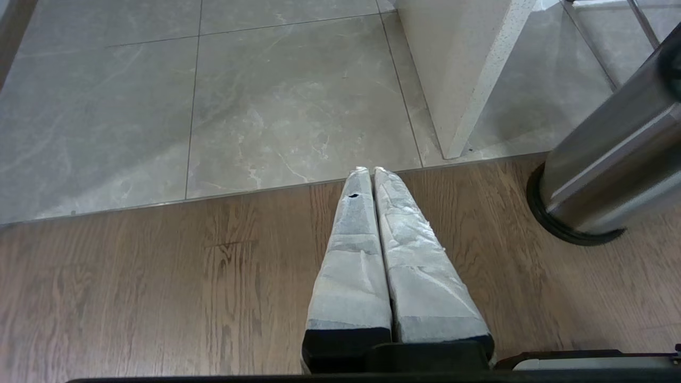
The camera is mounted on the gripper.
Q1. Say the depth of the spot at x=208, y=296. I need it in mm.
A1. 765 mm

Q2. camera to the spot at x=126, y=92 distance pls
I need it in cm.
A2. 103.4 cm

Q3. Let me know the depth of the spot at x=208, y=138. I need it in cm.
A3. 95.1 cm

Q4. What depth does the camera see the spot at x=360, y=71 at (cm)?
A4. 104.4 cm

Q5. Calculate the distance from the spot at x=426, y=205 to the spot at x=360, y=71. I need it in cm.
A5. 47.5 cm

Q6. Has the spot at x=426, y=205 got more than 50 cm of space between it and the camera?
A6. Yes

